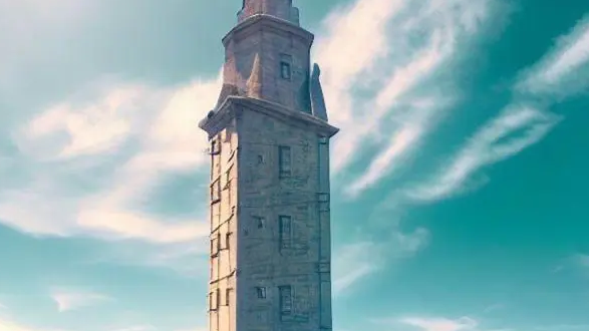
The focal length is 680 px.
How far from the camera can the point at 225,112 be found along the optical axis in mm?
37536

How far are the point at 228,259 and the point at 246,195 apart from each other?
360 centimetres

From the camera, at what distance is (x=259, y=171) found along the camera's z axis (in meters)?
35.9

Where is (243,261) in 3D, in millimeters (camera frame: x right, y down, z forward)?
(-2605, 4852, 34685)

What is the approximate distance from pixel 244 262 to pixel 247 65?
11358 millimetres

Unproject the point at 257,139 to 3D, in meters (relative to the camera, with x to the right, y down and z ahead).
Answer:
(-1.98, -1.36, 36.28)

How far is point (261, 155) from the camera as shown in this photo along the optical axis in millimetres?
36142

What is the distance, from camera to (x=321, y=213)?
36.4m

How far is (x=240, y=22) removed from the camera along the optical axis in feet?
130

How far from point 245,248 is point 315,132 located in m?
7.50

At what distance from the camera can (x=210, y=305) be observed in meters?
38.1

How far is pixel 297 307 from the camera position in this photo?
34696 millimetres

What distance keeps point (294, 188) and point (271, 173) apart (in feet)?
4.82

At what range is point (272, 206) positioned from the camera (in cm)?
3560

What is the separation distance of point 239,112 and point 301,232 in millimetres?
7112

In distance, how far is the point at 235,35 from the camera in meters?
39.7

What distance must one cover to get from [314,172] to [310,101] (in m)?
4.51

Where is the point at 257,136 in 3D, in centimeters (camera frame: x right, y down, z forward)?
(-198, -152, 3631)
